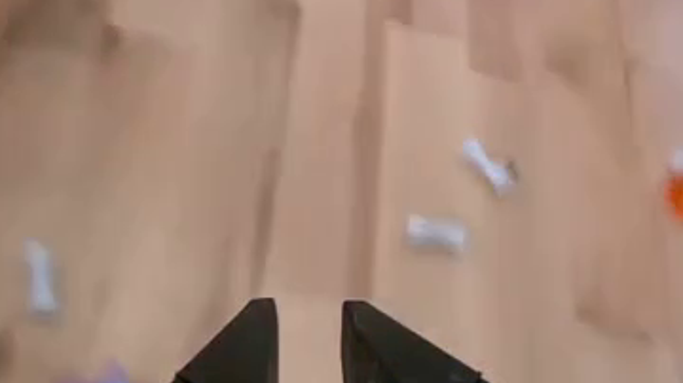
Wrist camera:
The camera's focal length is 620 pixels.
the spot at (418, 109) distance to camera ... 0.296 meters
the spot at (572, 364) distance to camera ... 0.252 meters
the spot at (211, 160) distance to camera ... 0.250 meters
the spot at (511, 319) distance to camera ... 0.254 meters
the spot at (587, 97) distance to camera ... 0.331 meters
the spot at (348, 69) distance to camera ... 0.296 meters
